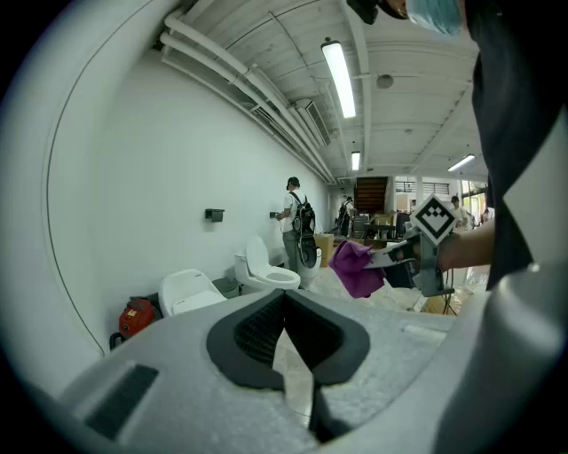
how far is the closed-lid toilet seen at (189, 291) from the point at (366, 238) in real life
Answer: 5.20 m
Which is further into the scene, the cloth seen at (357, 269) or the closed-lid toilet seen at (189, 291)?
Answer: the closed-lid toilet
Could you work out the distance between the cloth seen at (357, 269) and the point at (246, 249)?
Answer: 1.28 m
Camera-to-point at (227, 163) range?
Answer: 1.47 m
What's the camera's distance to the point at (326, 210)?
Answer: 5.78 m
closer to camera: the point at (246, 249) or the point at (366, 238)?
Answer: the point at (246, 249)
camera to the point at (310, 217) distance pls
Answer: 1.83 m
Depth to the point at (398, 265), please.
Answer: 0.20 m
